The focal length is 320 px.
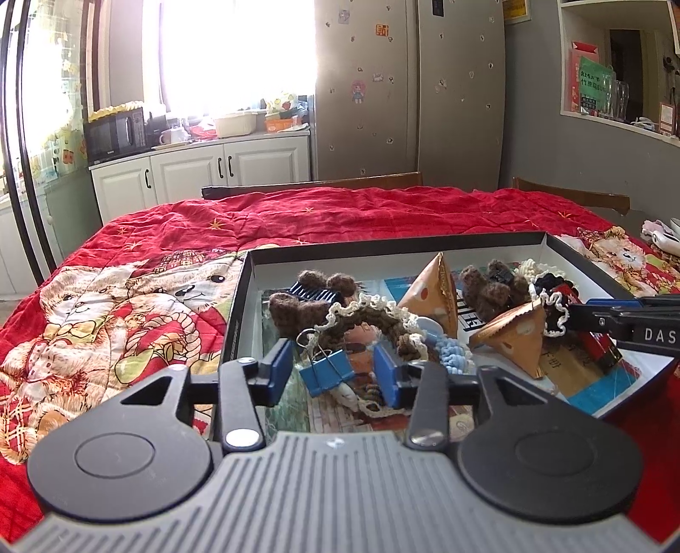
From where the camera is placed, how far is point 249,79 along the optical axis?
1731 millimetres

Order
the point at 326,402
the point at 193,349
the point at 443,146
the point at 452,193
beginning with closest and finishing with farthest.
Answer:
the point at 326,402 < the point at 193,349 < the point at 452,193 < the point at 443,146

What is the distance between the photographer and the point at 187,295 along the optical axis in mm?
272

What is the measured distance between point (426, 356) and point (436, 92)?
53.73 inches

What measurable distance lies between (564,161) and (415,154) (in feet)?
2.19

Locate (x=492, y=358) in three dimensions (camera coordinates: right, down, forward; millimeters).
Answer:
(105, 59, 190)

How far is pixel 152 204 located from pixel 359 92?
128.5 cm

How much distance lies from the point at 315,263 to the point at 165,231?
0.843 ft

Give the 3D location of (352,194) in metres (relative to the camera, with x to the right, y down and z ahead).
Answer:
(0.025, -0.120, 0.491)

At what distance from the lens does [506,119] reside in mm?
1308

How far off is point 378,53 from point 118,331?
4.346ft

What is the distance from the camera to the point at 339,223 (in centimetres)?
40.7

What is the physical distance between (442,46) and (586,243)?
1.18 metres

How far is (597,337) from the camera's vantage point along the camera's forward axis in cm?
16.6

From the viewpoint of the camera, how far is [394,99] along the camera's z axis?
1.18 metres

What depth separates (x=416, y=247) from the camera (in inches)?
11.13

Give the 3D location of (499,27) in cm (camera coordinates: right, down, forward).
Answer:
(78.0, -116.6, 102.5)

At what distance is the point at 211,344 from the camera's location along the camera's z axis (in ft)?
0.71

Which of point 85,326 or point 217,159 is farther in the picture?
point 217,159

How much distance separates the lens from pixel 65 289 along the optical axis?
27.2 cm

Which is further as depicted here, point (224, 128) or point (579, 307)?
point (224, 128)

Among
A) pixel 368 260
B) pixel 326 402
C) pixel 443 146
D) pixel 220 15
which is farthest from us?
pixel 220 15

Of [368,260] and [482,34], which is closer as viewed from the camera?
[368,260]
